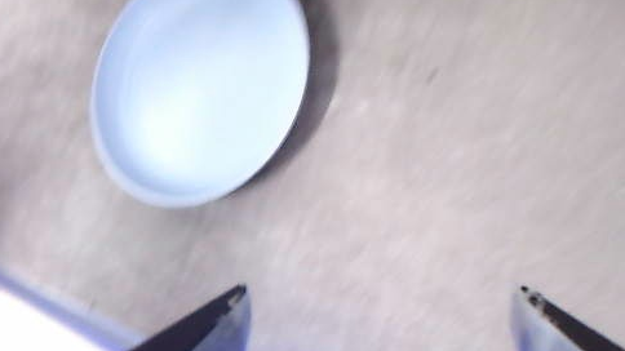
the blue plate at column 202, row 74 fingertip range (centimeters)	39.6
